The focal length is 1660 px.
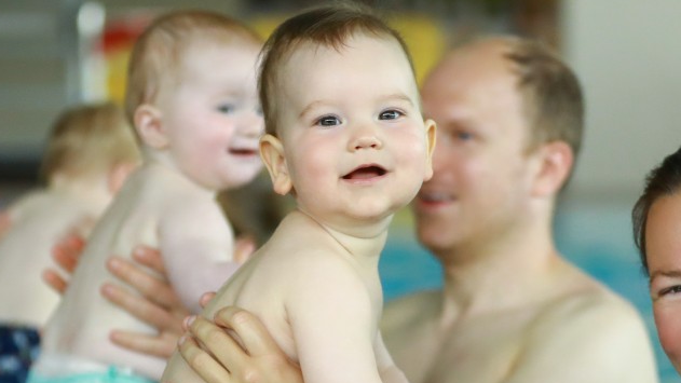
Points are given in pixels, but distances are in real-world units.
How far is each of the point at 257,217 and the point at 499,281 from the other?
26.7ft

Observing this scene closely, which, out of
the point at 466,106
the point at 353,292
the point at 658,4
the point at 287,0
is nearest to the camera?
the point at 353,292

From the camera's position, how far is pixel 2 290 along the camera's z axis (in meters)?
5.01

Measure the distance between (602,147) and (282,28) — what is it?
1727 cm

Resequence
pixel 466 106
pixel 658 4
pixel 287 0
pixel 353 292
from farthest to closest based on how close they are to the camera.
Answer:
1. pixel 287 0
2. pixel 658 4
3. pixel 466 106
4. pixel 353 292

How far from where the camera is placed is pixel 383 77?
8.67 ft

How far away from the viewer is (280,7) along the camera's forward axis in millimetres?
28163

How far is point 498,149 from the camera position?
3.84 metres

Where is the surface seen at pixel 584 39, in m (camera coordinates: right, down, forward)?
(2.88, -1.80, 19.75)

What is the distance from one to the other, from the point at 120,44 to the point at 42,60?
335 centimetres

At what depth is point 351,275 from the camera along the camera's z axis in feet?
8.58

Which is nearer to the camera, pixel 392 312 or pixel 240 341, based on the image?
pixel 240 341

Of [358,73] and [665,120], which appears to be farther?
[665,120]

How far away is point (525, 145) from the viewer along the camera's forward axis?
12.7 feet

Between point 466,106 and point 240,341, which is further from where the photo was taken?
point 466,106

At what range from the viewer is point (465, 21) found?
29.9m

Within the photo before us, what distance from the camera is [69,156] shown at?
17.4ft

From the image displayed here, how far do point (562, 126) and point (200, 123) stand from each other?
899 millimetres

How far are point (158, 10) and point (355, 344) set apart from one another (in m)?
25.6

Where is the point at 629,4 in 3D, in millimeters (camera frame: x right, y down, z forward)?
(3397, -2190, 19644)

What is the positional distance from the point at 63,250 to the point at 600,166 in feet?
52.6

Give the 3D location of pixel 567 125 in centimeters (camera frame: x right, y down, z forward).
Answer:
(54, -16, 395)

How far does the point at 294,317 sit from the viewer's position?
8.52 feet
